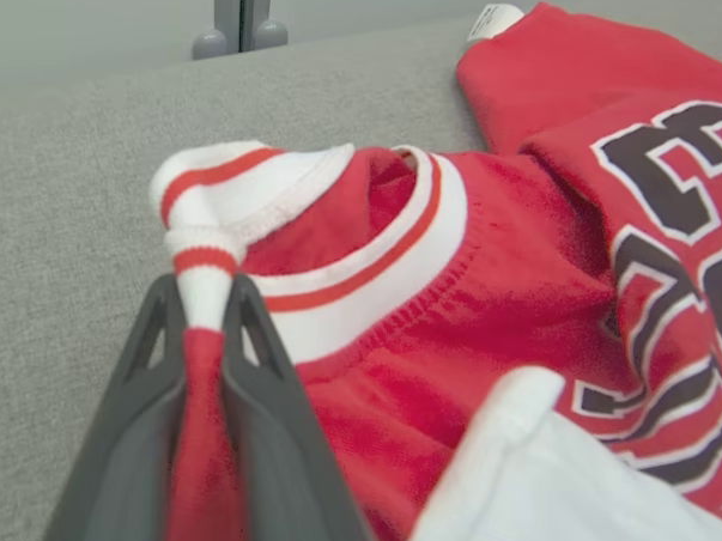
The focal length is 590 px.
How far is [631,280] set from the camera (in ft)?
0.586

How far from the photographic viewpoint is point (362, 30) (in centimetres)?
68.7

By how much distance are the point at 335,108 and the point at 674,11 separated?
0.286 meters

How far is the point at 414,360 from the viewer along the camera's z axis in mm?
154

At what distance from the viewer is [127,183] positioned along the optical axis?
0.769 feet

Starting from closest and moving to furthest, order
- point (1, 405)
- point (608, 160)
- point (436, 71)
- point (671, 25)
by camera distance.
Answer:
point (1, 405)
point (608, 160)
point (436, 71)
point (671, 25)

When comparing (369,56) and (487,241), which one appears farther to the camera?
(369,56)

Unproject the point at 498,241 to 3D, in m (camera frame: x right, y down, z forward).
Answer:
(0.037, -0.008, 0.176)

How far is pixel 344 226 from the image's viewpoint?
157 mm

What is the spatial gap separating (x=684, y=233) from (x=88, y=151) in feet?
0.748

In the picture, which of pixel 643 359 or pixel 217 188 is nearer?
pixel 217 188

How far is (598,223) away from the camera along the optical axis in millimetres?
203

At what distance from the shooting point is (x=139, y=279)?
0.652ft

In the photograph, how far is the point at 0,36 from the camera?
1.592ft

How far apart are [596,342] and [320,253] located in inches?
3.45

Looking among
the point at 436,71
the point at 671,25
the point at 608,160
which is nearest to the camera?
the point at 608,160

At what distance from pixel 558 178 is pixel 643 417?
0.253 feet

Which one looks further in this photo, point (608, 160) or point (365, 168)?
point (608, 160)

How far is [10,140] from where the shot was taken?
0.833 feet

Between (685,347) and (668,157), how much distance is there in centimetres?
7.1

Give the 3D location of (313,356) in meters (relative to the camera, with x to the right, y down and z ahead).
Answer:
(-0.012, 0.021, 0.142)

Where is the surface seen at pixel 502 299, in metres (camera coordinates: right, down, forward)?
(0.036, 0.008, 0.169)

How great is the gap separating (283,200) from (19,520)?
0.359 ft
